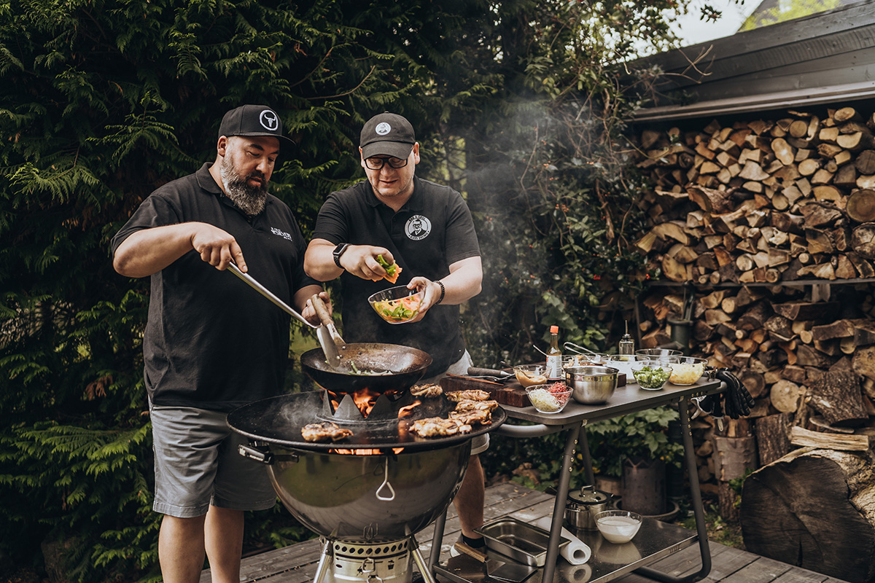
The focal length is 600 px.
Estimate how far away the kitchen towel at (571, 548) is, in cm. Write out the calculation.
Edges: (535, 520), (586, 562)
Physical size ~ 31.6 cm
Size in pixels = sqrt((586 - 535)**2 + (562 - 520)**2) = 66 px
Distance = focal length * physical size / size in pixels = 600 * 31.6 / 66 = 287.3 cm
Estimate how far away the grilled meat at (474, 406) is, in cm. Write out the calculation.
Edges: (455, 406), (498, 404)
Physical size ~ 16.3 cm
Size in pixels = sqrt((498 - 455)**2 + (406 - 404)**2) = 43 px
Distance = focal length * physical size / size in pixels = 600 * 16.3 / 43 = 227.4 cm
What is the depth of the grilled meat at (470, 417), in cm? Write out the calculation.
Edges: (449, 418), (491, 416)
Physical size ~ 15.0 cm
Size in pixels = sqrt((491 - 449)**2 + (418 - 416)**2) = 42 px
Distance = focal length * physical size / size in pixels = 600 * 15.0 / 42 = 214.3 cm
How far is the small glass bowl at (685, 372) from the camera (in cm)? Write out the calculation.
Edges: (669, 364), (706, 364)
Physical size ~ 18.4 cm
Size in pixels = 706 - 669 = 37 px
Distance = focal length * physical size / size in pixels = 600 * 18.4 / 37 = 298.4 cm
